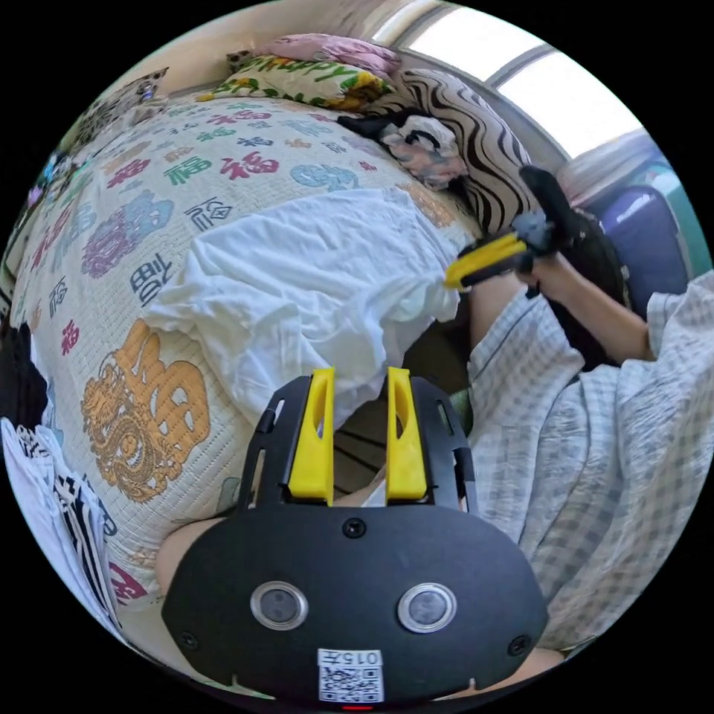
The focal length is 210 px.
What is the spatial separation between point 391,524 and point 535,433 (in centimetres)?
27.6

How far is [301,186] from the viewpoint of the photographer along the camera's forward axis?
344mm

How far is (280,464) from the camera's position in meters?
0.067

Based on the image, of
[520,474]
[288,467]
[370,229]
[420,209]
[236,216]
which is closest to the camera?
[288,467]

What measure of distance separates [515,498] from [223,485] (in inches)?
14.43

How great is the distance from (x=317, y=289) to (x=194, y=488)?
0.339 m

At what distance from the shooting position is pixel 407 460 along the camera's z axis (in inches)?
2.76

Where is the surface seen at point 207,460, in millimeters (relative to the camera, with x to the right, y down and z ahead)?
(-196, 121, 205)

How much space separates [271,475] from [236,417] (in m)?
0.214

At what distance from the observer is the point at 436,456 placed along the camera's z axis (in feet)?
0.233

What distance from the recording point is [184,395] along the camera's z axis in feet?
0.677

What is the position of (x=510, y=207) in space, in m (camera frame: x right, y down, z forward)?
(0.518, -0.551, 0.493)

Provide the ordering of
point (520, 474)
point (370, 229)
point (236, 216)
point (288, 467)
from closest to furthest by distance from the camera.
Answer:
1. point (288, 467)
2. point (520, 474)
3. point (236, 216)
4. point (370, 229)

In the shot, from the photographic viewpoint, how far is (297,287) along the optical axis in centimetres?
30.2

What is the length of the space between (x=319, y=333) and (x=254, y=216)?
24.6 centimetres

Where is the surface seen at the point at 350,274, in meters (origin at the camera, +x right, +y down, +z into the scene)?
(-0.021, -0.158, 0.345)

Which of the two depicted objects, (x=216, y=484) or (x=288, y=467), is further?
(x=216, y=484)

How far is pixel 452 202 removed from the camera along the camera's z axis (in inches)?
24.39

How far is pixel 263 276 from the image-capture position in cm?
28.1

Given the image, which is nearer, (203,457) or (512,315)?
(203,457)

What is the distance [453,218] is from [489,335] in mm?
467

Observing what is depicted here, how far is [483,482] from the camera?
0.210m

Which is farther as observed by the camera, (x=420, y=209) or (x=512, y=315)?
(x=420, y=209)
